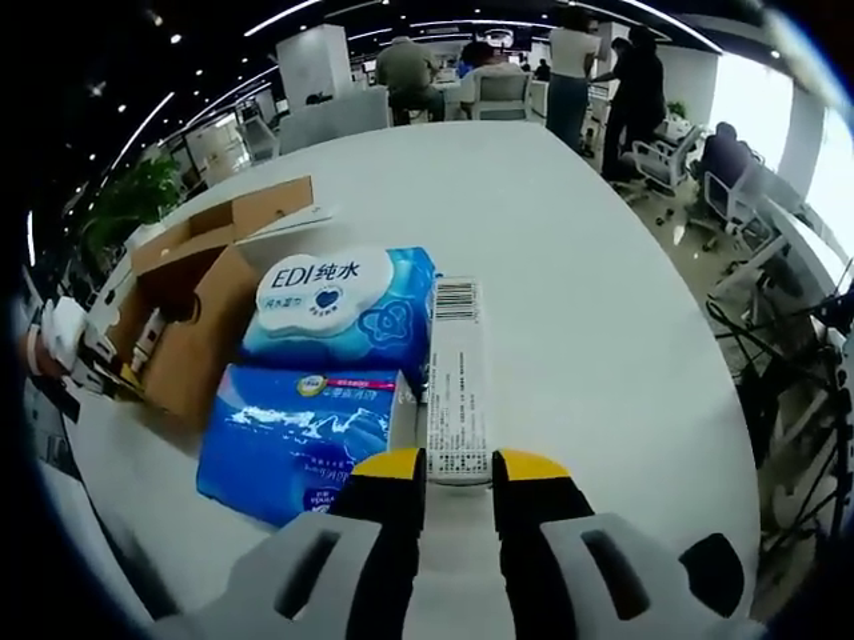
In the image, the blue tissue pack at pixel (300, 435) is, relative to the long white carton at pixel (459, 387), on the left.
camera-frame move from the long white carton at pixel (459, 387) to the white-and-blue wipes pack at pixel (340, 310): 3 inches to the left, 1 inch up and 1 inch forward
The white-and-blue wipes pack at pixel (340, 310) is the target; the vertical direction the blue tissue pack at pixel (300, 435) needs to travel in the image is up.
